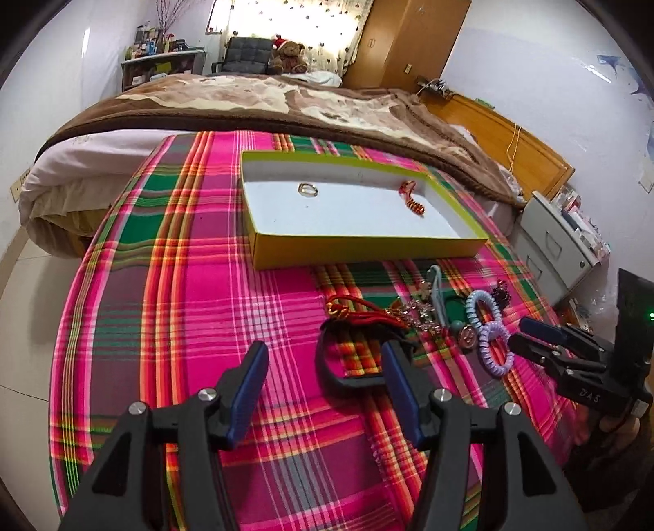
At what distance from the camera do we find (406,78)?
4.905ft

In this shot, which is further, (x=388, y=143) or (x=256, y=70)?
(x=256, y=70)

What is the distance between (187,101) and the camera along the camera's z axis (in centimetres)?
55.4

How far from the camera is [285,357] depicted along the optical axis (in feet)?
0.478

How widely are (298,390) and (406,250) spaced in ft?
0.506

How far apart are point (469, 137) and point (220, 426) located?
1.763 m

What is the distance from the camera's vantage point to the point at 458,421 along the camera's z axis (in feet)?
0.200

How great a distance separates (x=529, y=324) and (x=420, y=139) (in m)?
1.148

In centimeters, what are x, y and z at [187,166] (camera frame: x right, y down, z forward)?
(-16.5, -14.0, 25.1)

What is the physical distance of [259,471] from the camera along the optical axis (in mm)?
98

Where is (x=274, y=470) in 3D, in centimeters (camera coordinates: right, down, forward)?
(-2.5, 9.8, 10.1)

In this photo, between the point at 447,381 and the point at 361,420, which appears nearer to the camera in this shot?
the point at 361,420

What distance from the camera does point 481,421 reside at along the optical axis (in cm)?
6.4

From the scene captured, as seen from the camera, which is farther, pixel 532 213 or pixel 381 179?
pixel 532 213

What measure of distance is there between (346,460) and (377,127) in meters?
1.124

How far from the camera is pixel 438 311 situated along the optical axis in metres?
0.185

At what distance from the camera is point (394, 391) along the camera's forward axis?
0.303 feet

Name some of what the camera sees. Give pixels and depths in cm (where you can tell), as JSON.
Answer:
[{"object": "yellow-green box", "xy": [360, 249], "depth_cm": 19.9}, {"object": "red-orange charm", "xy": [412, 196], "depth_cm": 34.5}, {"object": "gold ring", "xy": [307, 189]}, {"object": "plaid cloth", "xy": [184, 310], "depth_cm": 14.4}]
